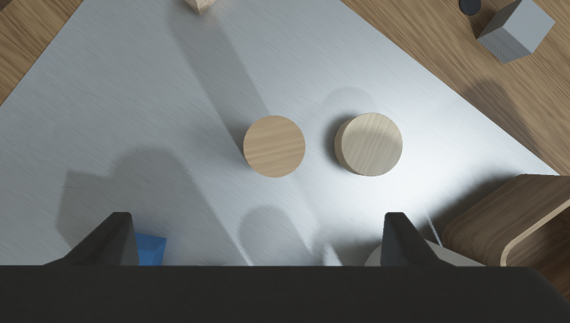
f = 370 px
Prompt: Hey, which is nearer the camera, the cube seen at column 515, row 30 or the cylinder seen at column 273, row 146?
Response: The cylinder

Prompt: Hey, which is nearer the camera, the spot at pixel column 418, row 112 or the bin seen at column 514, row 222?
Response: The bin seen at column 514, row 222

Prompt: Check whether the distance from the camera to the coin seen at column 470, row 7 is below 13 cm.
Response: No

